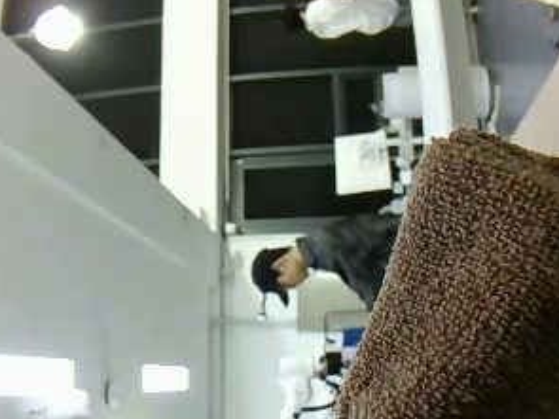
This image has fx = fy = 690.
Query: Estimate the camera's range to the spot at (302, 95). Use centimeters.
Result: About 655.4 cm.
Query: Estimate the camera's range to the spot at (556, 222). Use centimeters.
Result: About 10.0 cm.
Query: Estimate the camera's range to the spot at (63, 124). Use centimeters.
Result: About 348.3 cm.
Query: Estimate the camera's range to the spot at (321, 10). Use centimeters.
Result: About 549.4 cm.
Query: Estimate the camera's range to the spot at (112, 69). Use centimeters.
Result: About 610.0 cm.
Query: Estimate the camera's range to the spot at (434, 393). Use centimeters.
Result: About 10.6 cm.
